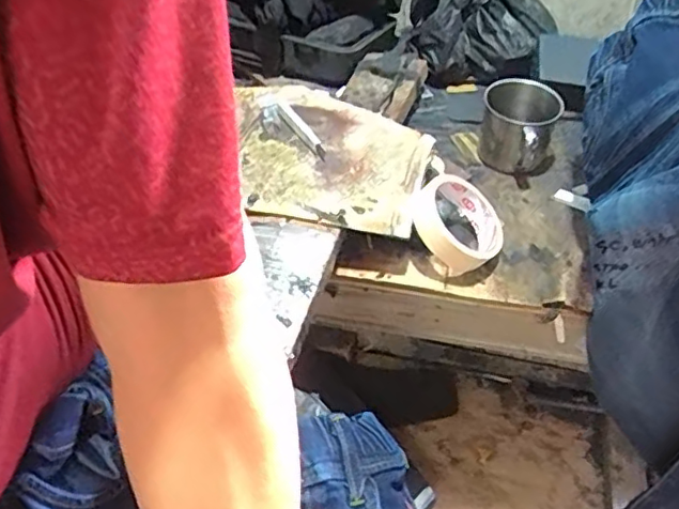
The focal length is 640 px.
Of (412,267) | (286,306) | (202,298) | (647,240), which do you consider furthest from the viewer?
(412,267)

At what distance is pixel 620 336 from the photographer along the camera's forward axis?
19.47 inches

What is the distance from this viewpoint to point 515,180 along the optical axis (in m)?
0.70

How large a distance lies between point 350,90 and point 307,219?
257mm

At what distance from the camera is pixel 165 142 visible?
23.1 cm

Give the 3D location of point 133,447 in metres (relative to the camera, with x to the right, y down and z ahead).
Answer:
(-0.095, 0.090, 0.302)

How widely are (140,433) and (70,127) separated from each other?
14.4cm

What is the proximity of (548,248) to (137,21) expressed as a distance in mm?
495

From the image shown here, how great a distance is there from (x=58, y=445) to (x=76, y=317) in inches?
3.46

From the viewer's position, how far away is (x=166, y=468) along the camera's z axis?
294 mm

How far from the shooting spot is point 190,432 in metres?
0.29

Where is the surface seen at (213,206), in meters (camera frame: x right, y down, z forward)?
(-0.048, -0.018, 0.248)

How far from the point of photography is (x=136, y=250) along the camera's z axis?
253mm

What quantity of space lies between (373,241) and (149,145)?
39.7 cm

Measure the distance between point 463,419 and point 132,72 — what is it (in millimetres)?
1304

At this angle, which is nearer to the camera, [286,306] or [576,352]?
[286,306]

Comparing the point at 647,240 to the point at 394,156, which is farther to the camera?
the point at 394,156

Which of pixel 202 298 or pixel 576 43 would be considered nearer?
pixel 202 298

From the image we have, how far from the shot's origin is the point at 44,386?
41.7 centimetres

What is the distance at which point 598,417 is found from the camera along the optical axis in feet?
4.26

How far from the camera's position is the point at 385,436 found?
47.9 cm

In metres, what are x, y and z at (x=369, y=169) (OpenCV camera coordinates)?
(0.030, -0.083, 0.624)

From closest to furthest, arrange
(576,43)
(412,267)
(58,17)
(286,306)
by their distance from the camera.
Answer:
(58,17) < (286,306) < (412,267) < (576,43)
